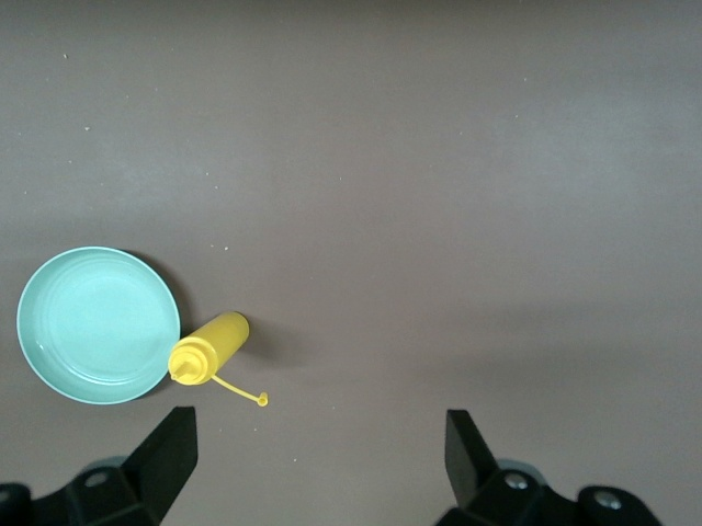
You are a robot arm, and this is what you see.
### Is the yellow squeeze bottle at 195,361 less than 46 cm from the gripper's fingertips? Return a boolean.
true

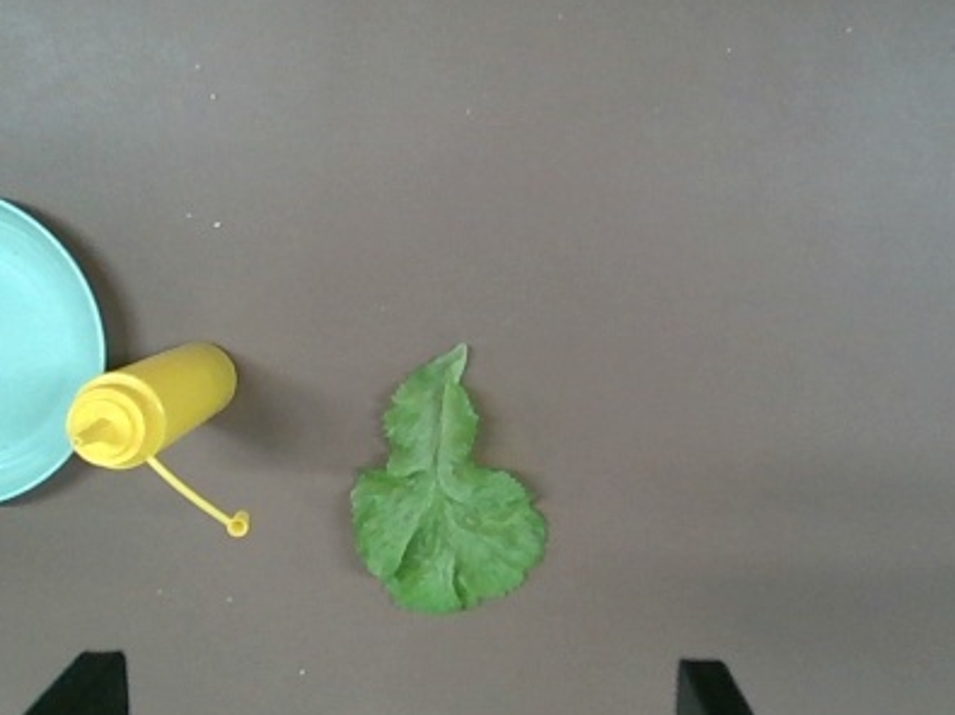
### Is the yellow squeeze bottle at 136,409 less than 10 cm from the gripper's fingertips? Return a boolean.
false

